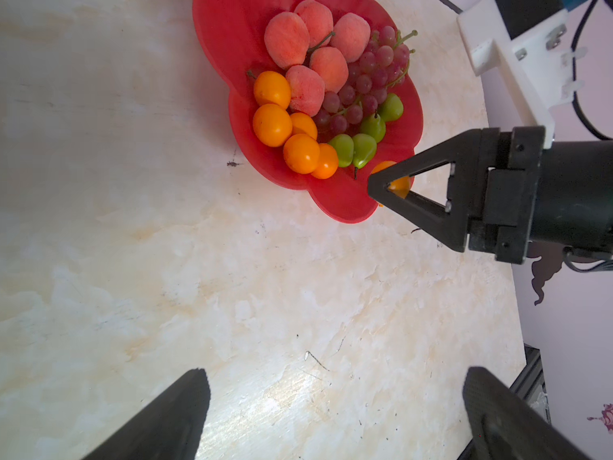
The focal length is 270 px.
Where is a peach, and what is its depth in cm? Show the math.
Position in the image: (285, 31)
Opposite edges: (266, 47), (308, 32)
Apparent size = sqrt((308 - 266)**2 + (47 - 32)**2) = 45 px
Physical size ~ 4.0 cm
Depth = focal length * physical size / apparent size = 270 * 4.0 / 45 = 24.0 cm
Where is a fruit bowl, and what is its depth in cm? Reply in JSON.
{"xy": [231, 22], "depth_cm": 21.6}
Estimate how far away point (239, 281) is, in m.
0.230
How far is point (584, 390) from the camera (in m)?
0.579
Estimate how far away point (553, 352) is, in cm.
61.4
